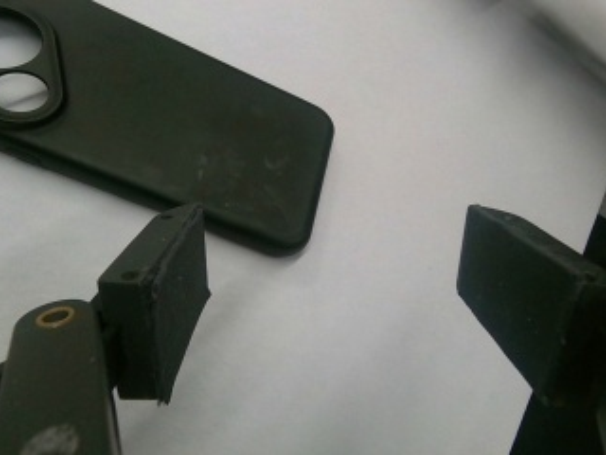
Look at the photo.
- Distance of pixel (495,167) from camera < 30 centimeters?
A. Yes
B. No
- A. Yes
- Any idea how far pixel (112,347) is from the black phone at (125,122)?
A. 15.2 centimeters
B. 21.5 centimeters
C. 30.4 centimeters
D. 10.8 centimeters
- D. 10.8 centimeters
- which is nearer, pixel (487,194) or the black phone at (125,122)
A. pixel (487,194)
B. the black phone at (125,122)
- B. the black phone at (125,122)
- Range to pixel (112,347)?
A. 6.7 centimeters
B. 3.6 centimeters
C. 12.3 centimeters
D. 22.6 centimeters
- A. 6.7 centimeters
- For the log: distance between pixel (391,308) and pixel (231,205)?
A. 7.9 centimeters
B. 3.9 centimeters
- A. 7.9 centimeters
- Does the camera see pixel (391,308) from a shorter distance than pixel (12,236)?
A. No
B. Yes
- A. No
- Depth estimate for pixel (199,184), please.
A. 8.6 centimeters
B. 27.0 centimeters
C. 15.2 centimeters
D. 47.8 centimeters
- C. 15.2 centimeters
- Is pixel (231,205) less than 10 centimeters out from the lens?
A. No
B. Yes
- A. No
